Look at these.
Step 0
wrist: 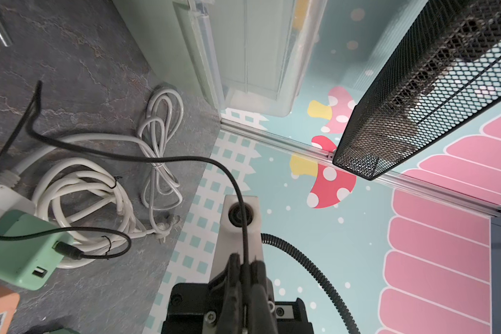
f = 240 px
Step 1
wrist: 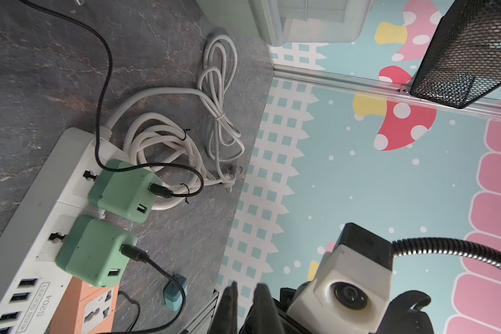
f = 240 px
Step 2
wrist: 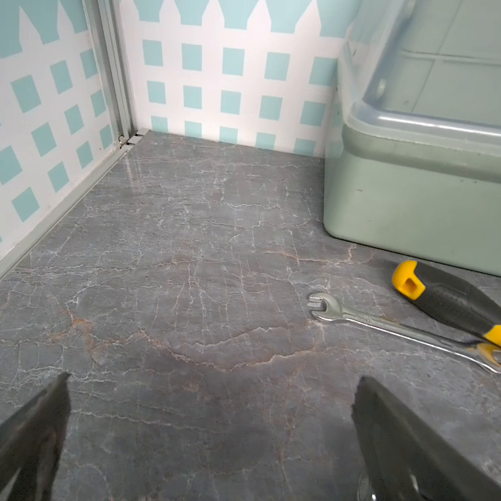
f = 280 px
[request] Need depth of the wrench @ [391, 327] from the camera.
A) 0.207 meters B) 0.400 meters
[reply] A) 0.207 meters
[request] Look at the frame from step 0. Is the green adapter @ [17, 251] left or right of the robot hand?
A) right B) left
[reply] B) left
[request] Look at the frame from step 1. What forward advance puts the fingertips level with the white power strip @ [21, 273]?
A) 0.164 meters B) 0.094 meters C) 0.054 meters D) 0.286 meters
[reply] C) 0.054 meters
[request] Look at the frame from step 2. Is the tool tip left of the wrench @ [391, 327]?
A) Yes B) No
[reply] A) Yes
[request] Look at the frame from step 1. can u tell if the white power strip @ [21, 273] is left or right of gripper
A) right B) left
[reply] B) left
